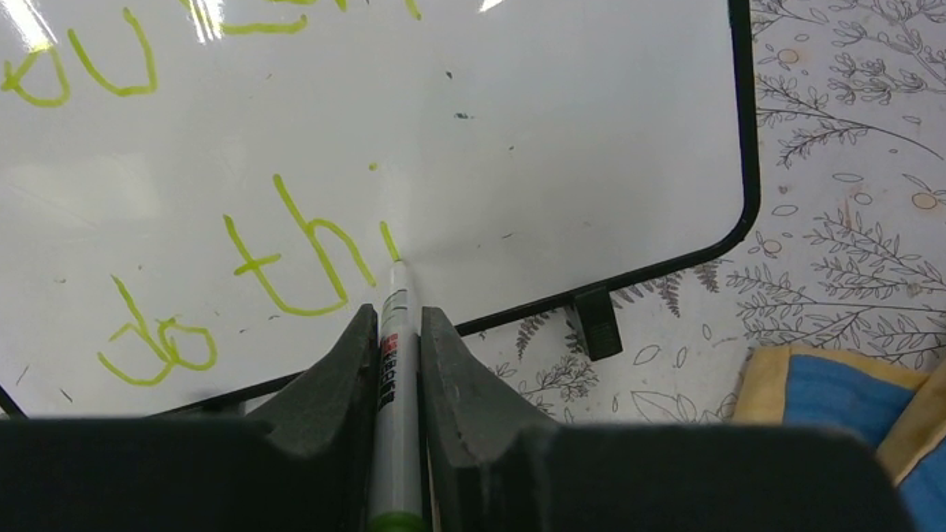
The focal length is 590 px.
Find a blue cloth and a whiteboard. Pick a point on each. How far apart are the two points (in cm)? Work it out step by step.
Blue cloth: at (837, 398), depth ≈ 20.4 cm
Whiteboard: at (148, 99), depth ≈ 18.2 cm
Offset across the image ≈ 25.0 cm
Depth offset = 20.4 - 18.2 = 2.2 cm
Distance = √(offset across the image² + depth offset²) = √(25.0² + 2.2²) = 25.1 cm
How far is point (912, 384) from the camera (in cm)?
21.3
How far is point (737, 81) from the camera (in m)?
0.189
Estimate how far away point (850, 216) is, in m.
0.247
